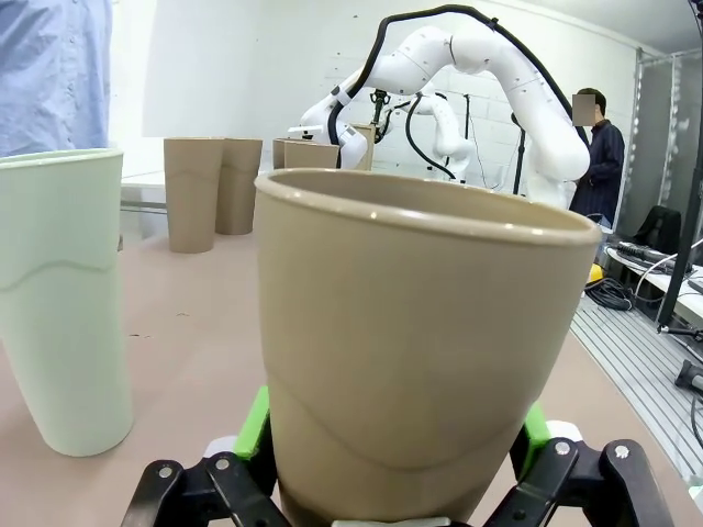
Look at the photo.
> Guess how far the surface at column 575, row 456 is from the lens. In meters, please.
About 0.081 meters
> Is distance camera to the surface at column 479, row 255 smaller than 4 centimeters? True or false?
False
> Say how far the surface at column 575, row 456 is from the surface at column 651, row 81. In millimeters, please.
About 4420 millimeters
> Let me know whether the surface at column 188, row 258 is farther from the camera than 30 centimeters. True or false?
True
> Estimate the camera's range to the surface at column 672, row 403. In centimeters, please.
About 47.8 centimeters
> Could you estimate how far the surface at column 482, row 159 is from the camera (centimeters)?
About 333.2 centimeters
